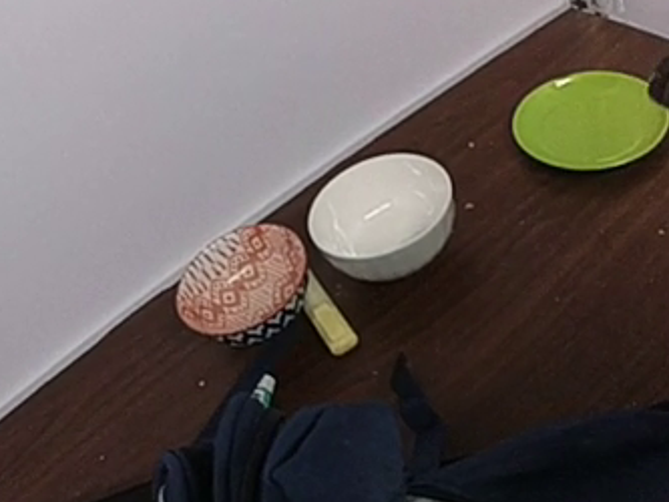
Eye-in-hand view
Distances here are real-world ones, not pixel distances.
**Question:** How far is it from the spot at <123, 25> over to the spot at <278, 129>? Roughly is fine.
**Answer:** Approx. 196 mm.

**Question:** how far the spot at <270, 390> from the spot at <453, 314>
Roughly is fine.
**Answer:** Approx. 157 mm.

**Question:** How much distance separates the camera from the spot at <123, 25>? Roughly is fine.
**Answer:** Approx. 551 mm.

